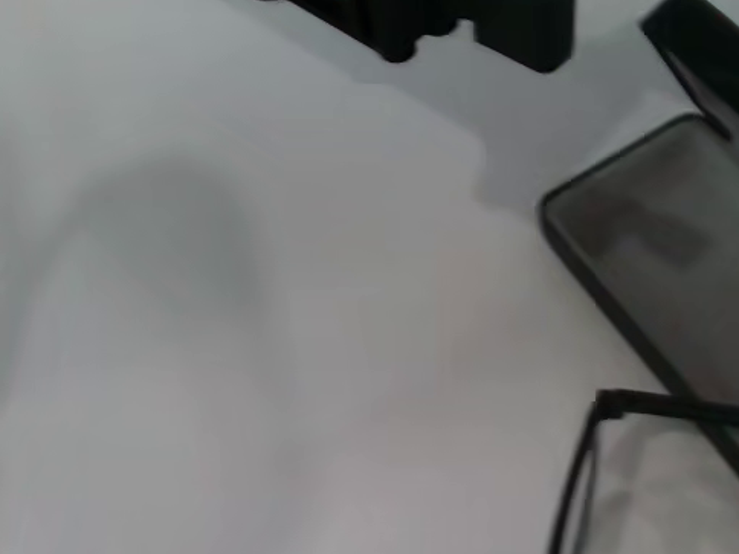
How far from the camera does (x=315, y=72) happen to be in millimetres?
367

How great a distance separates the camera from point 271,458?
29.0 cm

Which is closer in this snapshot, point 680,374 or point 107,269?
point 680,374

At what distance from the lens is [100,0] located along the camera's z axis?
1.368 ft

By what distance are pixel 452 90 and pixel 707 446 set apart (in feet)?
0.525

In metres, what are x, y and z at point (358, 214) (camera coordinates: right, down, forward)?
(-0.004, -0.022, 0.329)

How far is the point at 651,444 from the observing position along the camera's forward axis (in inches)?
10.60

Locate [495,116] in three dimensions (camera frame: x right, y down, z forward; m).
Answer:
(0.046, -0.059, 0.338)

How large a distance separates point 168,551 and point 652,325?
16.1 cm

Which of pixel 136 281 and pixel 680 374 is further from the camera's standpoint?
pixel 136 281

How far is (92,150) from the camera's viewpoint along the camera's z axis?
14.59 inches

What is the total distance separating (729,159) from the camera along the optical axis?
30.1 centimetres

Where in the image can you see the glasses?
(648, 403)

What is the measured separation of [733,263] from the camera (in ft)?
0.929

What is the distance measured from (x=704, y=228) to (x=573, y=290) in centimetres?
4.6

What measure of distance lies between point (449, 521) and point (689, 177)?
137 millimetres

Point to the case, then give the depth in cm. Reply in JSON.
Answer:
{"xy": [706, 234], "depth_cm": 29.0}

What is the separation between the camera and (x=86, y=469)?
0.301m
